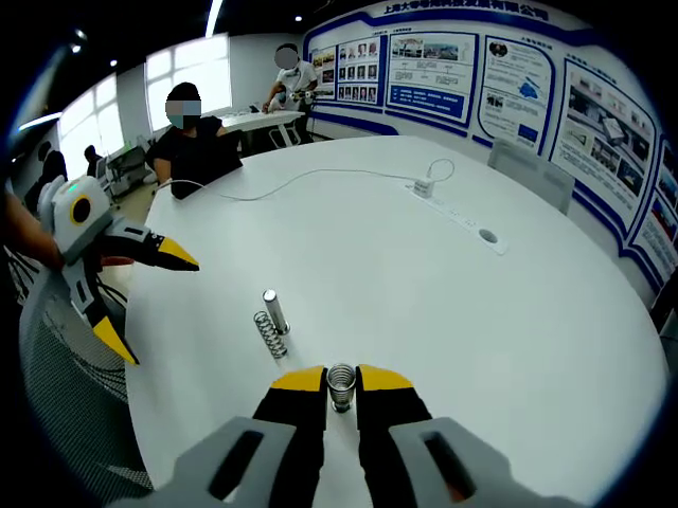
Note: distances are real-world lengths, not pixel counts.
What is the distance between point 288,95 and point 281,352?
8.799 feet

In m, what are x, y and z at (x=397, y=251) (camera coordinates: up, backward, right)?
(0.015, -0.311, 0.078)

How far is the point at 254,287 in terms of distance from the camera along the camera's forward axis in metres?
0.255

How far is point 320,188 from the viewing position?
1.481 ft

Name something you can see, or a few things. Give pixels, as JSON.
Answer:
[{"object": "sprung pin", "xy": [341, 388]}, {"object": "windows", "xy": [191, 74]}]

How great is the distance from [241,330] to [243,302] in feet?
0.126

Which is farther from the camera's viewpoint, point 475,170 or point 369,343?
point 475,170

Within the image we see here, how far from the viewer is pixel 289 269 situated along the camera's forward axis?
0.918ft

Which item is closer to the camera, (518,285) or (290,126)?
(518,285)

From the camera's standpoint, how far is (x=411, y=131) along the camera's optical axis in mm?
2208

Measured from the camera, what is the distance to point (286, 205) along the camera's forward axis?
15.60 inches

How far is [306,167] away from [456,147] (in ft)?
6.607

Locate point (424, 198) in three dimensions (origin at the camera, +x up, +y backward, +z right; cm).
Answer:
(13.4, -43.5, 17.1)

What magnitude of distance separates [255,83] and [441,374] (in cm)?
484.9

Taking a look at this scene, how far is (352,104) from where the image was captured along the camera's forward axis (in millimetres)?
2760

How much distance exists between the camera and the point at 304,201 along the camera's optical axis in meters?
0.408

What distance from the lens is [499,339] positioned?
0.204m

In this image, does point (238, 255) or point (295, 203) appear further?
point (295, 203)
